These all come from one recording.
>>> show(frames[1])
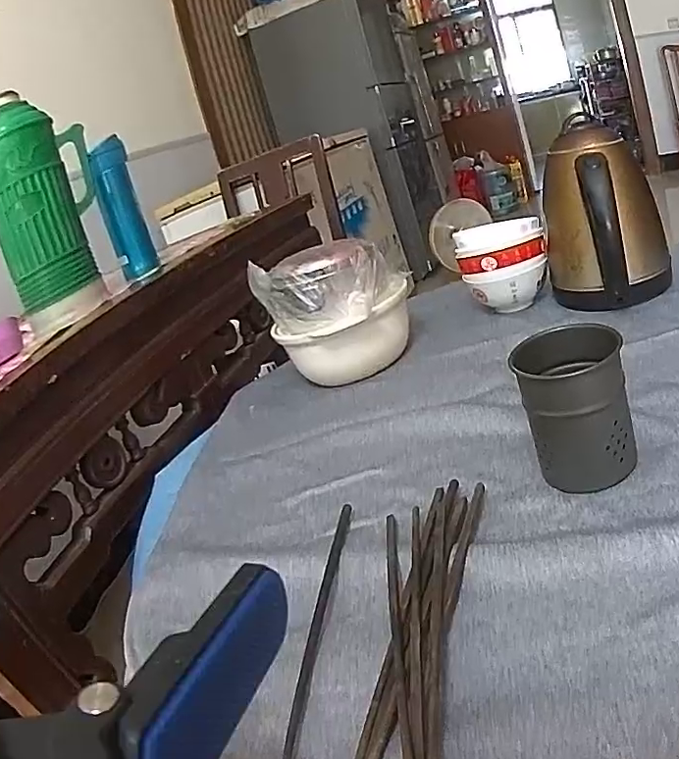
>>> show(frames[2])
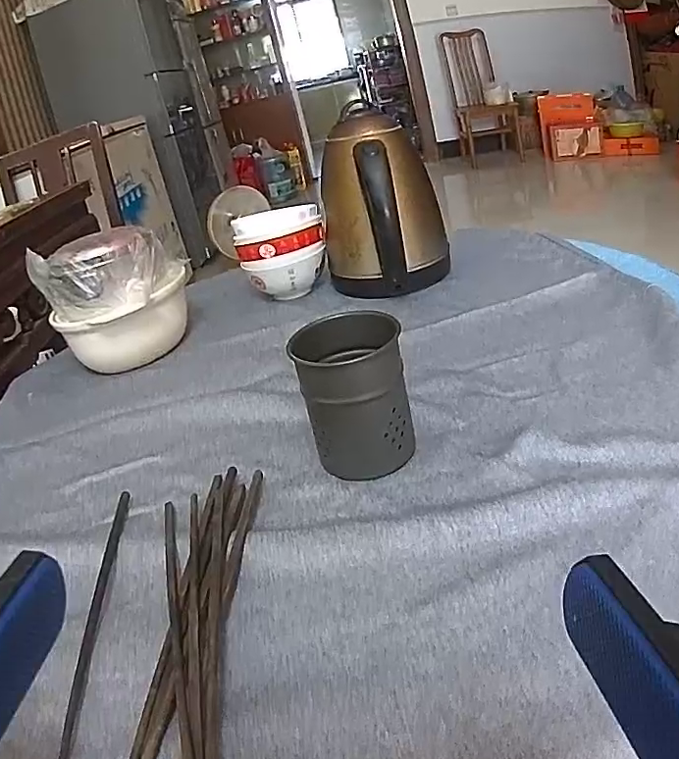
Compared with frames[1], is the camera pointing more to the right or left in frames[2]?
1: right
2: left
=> 1
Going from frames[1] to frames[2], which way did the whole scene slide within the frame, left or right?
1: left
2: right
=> 1
